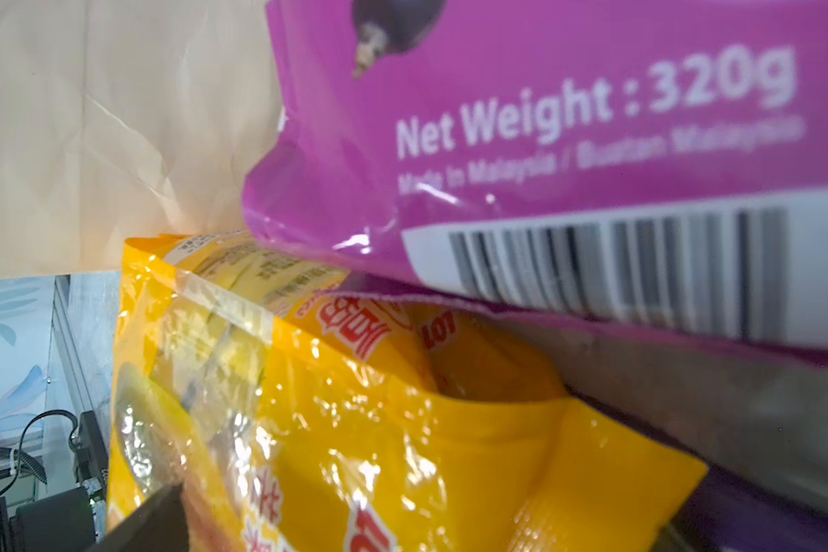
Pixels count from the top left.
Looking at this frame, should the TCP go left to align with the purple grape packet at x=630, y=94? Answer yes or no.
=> no
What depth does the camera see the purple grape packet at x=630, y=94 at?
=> 4.6cm
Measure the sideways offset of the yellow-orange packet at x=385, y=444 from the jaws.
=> left 0.4cm
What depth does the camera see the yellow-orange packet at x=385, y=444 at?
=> 7.2cm
